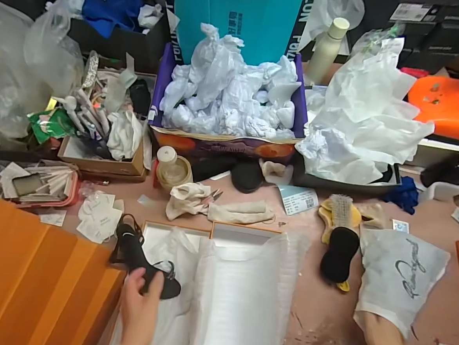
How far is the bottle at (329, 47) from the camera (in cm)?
70.5
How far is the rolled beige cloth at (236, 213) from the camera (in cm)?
63.2
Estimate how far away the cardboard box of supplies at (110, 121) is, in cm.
65.9
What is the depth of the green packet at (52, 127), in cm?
58.9
